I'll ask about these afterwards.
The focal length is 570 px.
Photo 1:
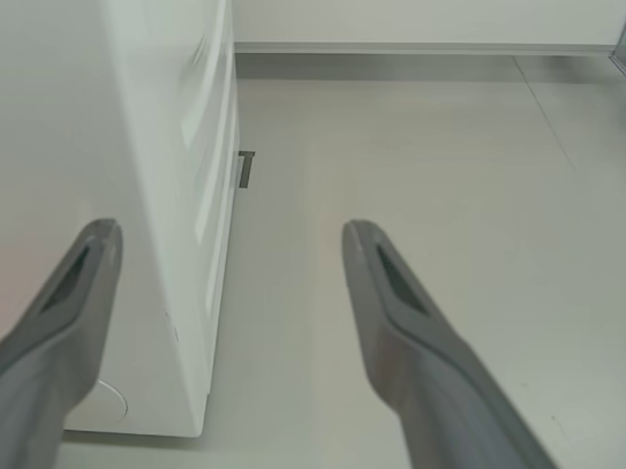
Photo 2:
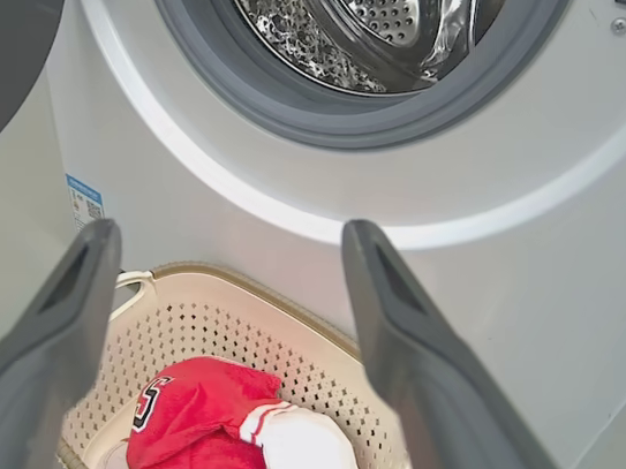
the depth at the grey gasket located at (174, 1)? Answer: ~462 millimetres.
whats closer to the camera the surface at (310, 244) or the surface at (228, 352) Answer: The surface at (310, 244).
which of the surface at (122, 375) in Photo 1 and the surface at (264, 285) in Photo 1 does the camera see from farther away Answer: The surface at (264, 285) in Photo 1.
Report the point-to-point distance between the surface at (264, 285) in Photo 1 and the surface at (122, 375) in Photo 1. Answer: ~270 millimetres.
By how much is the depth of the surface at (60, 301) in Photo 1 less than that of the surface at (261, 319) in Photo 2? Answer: 471 millimetres.
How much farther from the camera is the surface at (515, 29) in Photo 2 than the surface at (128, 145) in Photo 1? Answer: 81 millimetres.
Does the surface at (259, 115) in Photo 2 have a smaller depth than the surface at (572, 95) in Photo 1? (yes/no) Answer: Yes.
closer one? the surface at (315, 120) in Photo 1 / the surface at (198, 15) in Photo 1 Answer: The surface at (198, 15) in Photo 1.
